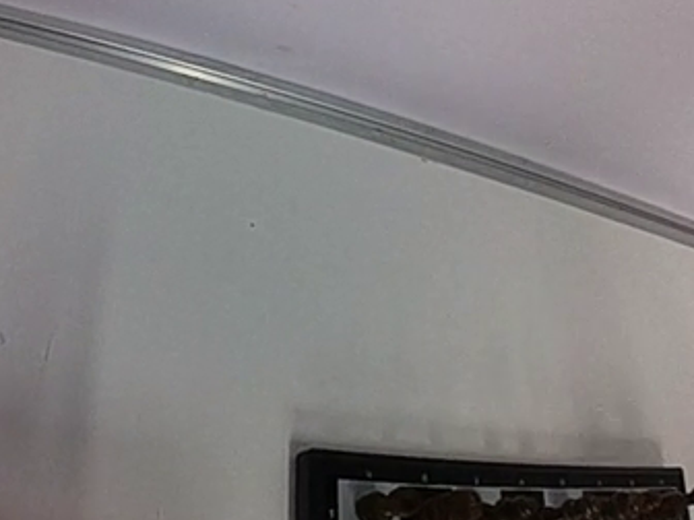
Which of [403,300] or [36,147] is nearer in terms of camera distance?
[36,147]

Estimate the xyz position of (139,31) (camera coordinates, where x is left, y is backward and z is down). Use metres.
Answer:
(0.130, -0.412, -0.143)

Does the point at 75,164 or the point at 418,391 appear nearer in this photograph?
the point at 75,164

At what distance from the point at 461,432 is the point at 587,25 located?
0.27m

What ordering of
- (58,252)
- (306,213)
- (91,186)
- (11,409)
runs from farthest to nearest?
(306,213) → (91,186) → (58,252) → (11,409)

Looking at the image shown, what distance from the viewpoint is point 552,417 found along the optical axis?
1.369 feet

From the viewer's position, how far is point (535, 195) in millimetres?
510

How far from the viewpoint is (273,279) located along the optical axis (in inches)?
14.44

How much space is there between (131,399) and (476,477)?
0.18 metres

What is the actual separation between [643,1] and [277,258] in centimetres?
28.7

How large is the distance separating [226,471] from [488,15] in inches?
12.15

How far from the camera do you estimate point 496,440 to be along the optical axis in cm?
38.8

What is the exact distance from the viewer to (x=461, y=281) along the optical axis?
432 mm

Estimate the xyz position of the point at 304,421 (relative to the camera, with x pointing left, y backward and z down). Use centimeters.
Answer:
(2.0, -33.7, 7.9)

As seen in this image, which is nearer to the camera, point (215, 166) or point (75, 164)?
point (75, 164)

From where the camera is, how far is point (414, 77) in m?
0.47

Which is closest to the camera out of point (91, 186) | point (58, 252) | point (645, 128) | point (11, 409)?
point (11, 409)

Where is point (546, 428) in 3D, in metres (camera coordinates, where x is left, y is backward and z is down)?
(-0.122, -0.411, 0.103)

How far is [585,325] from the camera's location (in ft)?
1.54

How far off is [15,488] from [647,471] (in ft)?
1.21

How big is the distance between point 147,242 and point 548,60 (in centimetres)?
29.4

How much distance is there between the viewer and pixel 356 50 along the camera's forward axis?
1.448 feet

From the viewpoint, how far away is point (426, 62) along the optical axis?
1.493 feet
